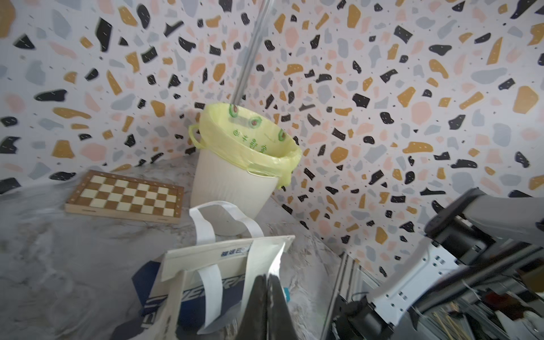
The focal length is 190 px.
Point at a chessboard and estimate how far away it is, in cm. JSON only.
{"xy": [108, 195], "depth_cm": 47.1}
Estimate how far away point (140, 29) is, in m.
0.454
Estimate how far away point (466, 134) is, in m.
0.537
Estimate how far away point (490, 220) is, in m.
0.295
